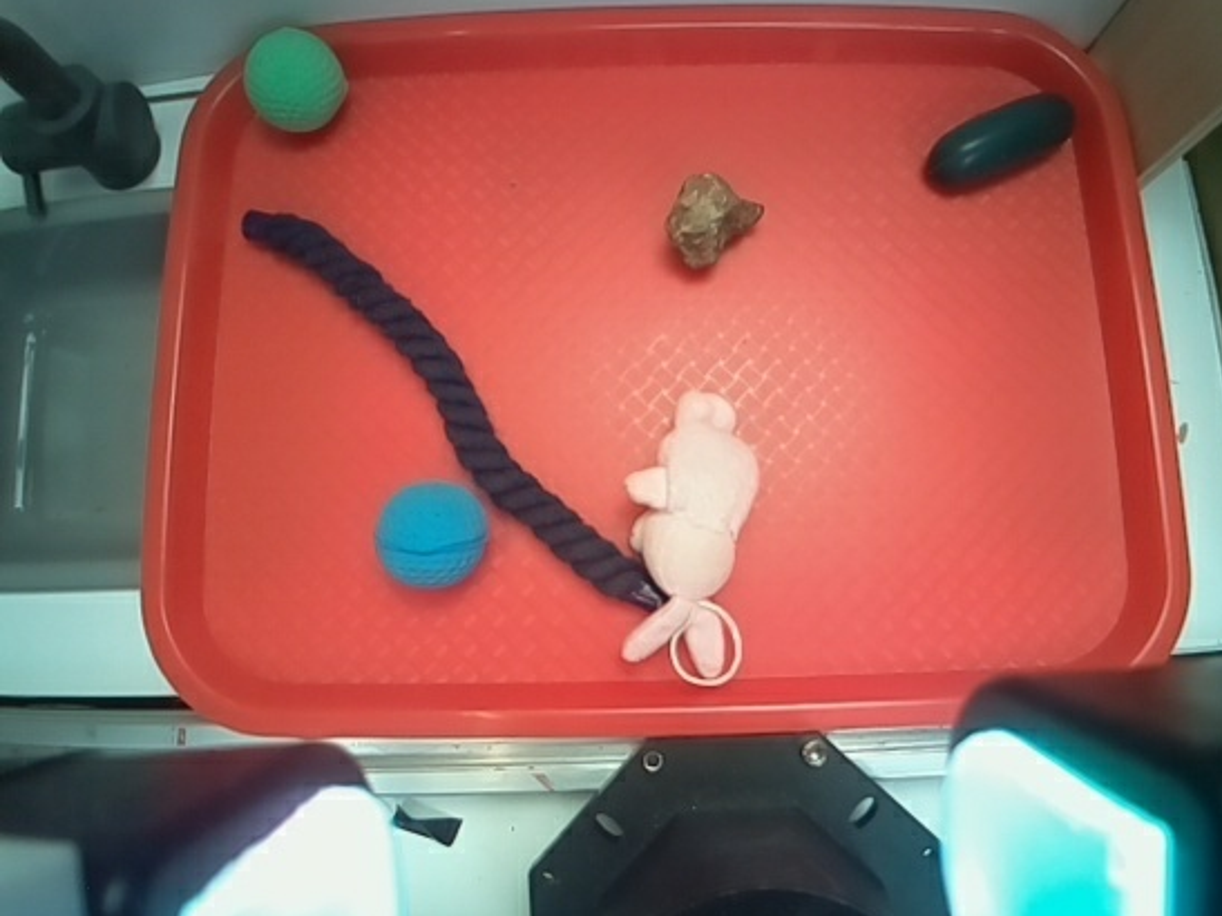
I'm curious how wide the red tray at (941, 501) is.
Around 40.9 centimetres
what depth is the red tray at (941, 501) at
Around 29.9 centimetres
